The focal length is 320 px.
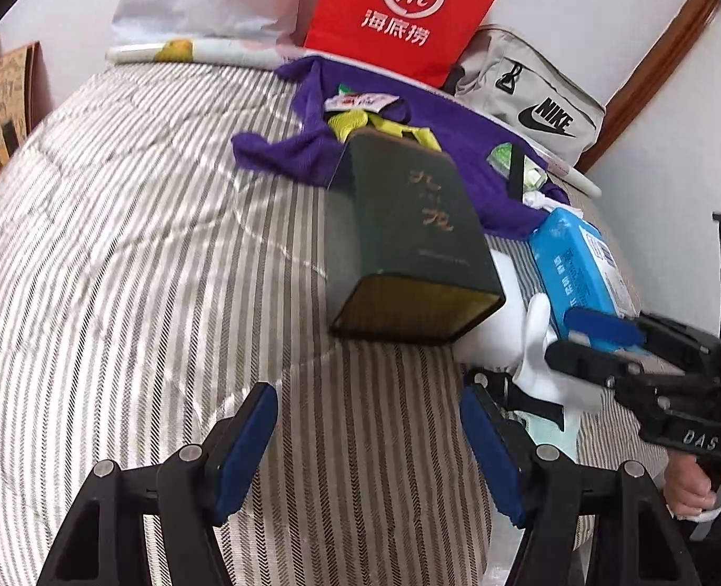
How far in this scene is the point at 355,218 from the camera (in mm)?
150

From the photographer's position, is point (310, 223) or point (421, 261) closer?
point (421, 261)

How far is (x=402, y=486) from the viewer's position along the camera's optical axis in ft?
0.476

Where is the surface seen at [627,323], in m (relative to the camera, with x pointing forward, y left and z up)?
(0.155, -0.171, -0.018)

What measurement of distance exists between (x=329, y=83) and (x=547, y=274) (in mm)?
310

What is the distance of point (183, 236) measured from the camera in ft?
0.567

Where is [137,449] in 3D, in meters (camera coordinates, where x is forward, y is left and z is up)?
(0.108, 0.102, -0.070)

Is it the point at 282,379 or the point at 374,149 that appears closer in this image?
the point at 282,379

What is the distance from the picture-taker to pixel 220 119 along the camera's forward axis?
9.54 inches

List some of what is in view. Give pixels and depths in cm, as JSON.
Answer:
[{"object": "bare striped quilt", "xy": [137, 254], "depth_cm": 15.6}, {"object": "dark green box", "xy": [411, 234], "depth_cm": 14.5}]

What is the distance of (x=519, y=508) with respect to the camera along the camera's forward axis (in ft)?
0.189

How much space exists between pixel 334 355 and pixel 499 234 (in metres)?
0.215

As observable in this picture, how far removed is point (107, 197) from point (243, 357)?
15.2 cm

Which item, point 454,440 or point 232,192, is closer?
point 454,440

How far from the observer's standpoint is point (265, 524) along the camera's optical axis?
11.3 centimetres

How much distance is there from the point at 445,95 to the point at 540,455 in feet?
1.482

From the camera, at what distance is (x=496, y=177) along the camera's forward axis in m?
0.357

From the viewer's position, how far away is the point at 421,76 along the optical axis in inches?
16.28
